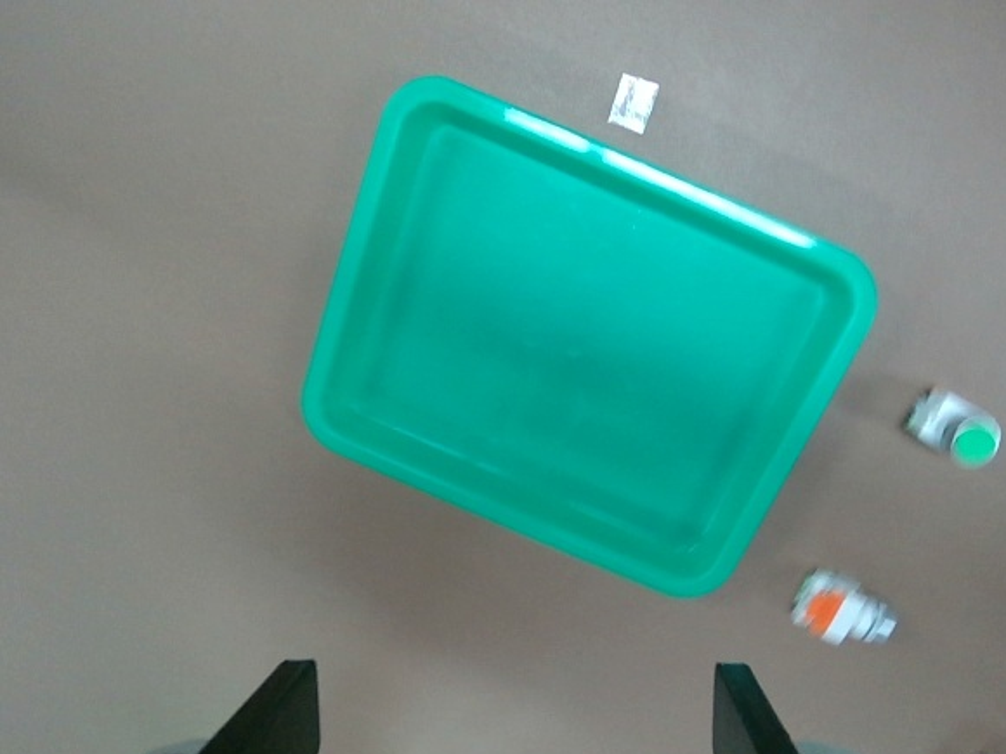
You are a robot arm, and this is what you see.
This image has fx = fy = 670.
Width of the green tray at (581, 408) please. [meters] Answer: 0.337m
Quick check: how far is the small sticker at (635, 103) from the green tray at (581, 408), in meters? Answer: 0.206m
